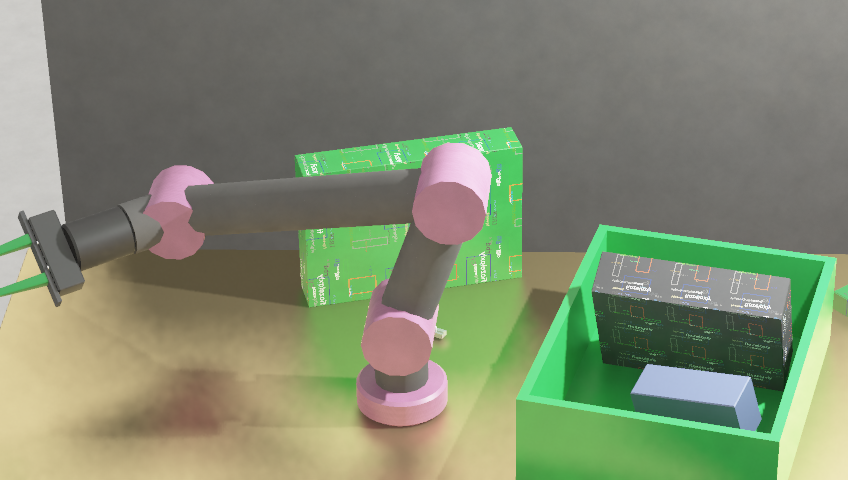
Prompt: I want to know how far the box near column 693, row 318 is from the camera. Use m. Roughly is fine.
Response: ~2.8 m.

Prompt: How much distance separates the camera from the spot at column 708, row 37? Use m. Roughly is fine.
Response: ~3.4 m.

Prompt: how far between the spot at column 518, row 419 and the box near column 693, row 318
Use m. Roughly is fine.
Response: ~0.3 m.

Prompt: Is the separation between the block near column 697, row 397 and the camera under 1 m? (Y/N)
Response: N.

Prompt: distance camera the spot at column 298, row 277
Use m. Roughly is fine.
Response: ~3.2 m.

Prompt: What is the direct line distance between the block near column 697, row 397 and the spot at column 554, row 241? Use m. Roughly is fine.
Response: ~0.9 m.

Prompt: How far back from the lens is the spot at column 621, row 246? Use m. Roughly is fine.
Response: ~3.0 m.

